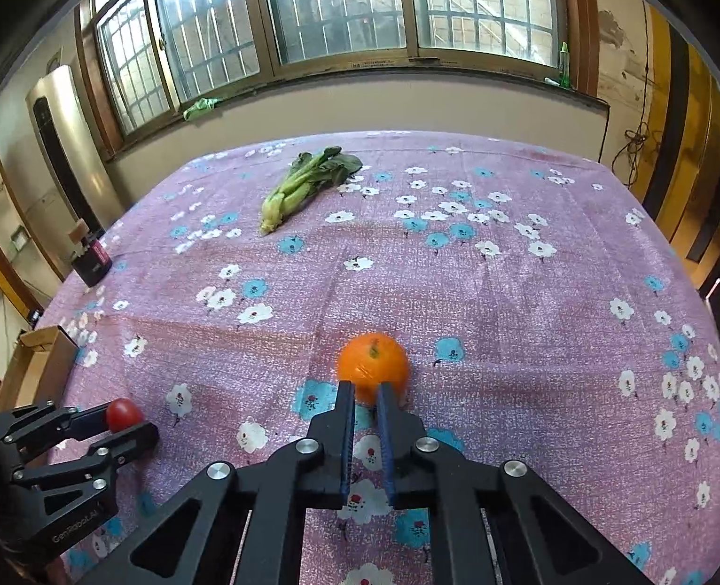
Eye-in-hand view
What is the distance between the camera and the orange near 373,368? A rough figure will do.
I'd say 118mm.
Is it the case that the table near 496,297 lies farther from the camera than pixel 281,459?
Yes.
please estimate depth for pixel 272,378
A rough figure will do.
151mm or so.
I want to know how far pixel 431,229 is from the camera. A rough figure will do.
I'd estimate 223mm.
